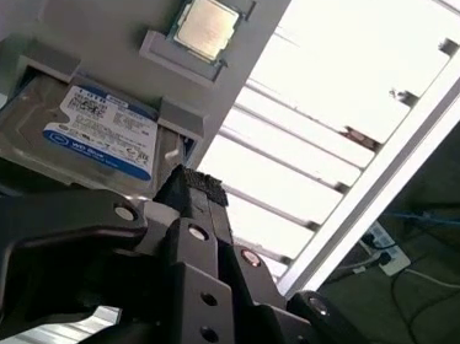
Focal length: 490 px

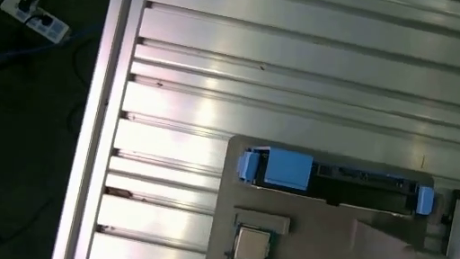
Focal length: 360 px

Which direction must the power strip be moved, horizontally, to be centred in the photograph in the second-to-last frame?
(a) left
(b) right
(a)
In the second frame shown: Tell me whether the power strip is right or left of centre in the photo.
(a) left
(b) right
(a)
